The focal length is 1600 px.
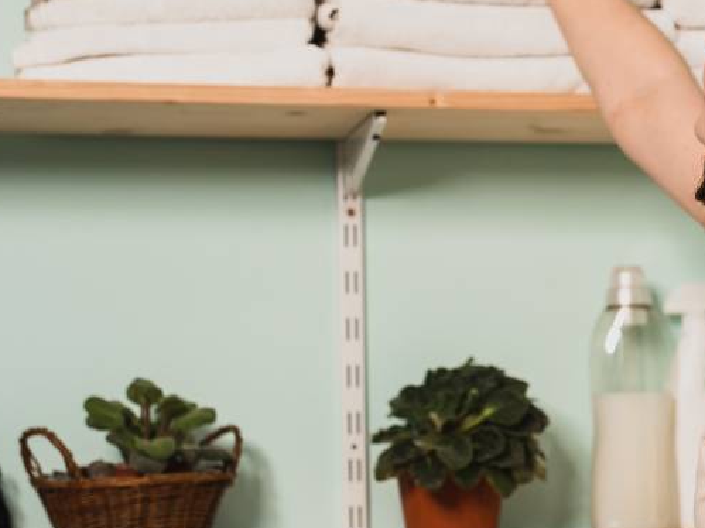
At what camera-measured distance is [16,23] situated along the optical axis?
1.79m

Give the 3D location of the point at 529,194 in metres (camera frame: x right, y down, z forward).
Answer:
(0.21, -0.08, 1.90)

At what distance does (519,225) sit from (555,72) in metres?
0.24

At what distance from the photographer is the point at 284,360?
182 cm

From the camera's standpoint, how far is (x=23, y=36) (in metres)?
1.78

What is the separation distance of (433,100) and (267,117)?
18 cm

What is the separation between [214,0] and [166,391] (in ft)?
1.43

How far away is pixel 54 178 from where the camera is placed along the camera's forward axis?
1.79 m

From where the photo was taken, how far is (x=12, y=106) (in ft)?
5.28

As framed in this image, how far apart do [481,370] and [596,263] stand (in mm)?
292

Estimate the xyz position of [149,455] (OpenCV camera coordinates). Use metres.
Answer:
(-0.20, 0.19, 1.57)

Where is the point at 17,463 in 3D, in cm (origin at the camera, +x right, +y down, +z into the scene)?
(-36, 22, 174)

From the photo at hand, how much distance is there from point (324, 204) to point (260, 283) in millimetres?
118

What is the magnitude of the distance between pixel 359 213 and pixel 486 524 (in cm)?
39

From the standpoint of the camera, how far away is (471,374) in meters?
1.70

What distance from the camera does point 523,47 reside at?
67.9 inches

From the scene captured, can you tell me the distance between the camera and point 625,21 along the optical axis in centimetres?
157

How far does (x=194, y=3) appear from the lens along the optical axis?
65.4 inches
